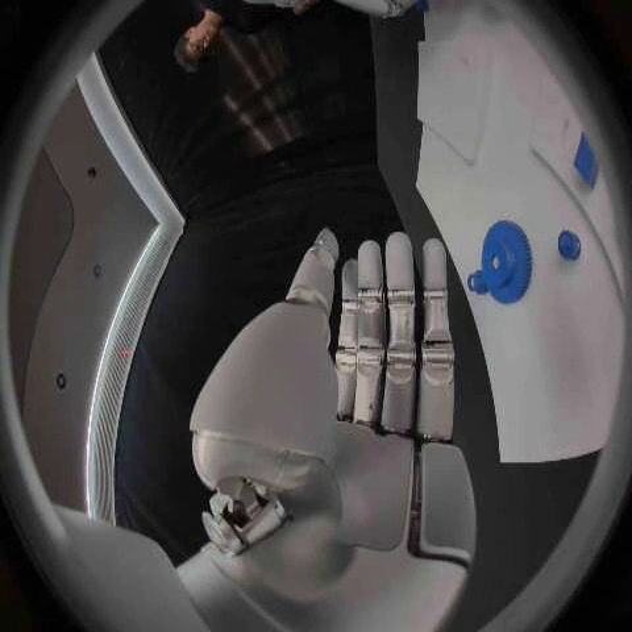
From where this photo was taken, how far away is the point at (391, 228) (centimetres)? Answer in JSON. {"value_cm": 76.9}
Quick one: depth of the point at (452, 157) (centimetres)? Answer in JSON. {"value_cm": 15.6}
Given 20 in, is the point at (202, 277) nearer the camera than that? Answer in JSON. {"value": false}
